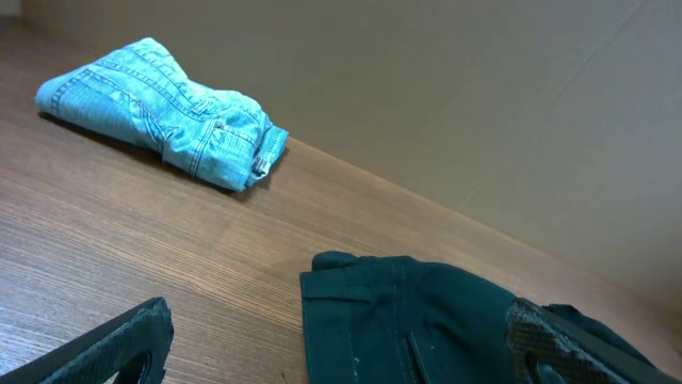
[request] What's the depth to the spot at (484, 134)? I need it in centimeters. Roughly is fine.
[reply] That's 58 cm.
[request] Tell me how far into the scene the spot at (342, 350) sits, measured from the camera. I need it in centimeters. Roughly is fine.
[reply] 29 cm, roughly.
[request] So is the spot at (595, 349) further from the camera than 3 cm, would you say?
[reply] yes
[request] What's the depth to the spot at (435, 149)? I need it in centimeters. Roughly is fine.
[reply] The spot at (435, 149) sits about 60 cm away.
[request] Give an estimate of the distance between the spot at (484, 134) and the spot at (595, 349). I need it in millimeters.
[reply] Roughly 563 mm in a straight line.
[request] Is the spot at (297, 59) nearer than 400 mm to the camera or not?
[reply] no
